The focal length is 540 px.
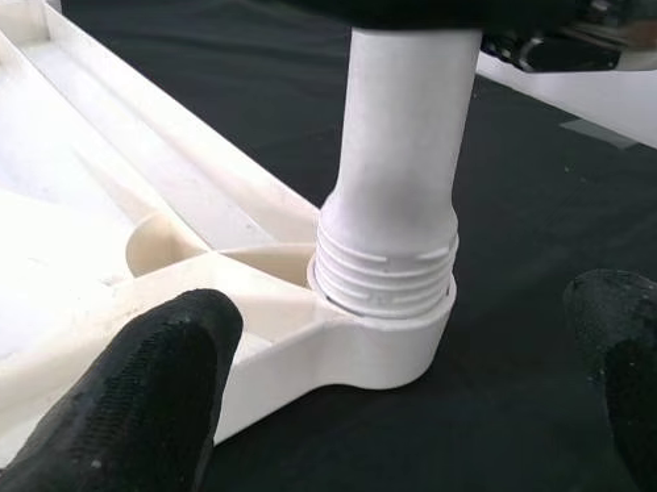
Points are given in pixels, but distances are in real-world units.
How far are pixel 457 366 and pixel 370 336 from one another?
52 millimetres

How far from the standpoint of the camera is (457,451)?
0.17 meters

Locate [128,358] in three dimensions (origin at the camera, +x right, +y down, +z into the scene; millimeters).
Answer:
(-26, 15, 73)

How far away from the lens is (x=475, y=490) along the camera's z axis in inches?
6.40

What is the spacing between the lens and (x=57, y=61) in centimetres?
39.6

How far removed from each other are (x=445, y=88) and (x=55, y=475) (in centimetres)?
11.6

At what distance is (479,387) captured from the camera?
0.19 meters

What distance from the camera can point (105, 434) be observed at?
63 mm

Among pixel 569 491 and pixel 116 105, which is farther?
pixel 116 105

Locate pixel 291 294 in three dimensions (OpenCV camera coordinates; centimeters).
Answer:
(-1.1, 1.6, 17.3)

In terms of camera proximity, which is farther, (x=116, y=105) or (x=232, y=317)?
(x=116, y=105)

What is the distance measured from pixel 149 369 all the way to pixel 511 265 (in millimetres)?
217

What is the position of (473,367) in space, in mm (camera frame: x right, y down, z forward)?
(56, 47, 201)

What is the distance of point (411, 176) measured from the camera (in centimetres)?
14.7

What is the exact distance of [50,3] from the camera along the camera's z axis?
0.44 meters

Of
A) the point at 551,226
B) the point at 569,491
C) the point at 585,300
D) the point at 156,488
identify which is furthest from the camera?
the point at 551,226

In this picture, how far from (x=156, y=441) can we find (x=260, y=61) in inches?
17.50

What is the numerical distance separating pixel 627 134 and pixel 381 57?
1.175ft

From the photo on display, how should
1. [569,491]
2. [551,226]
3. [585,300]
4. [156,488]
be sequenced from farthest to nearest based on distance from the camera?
1. [551,226]
2. [569,491]
3. [585,300]
4. [156,488]

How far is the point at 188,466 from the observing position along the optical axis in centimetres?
7.3

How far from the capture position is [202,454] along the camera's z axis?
0.260 ft

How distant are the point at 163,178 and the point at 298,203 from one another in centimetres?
9.1
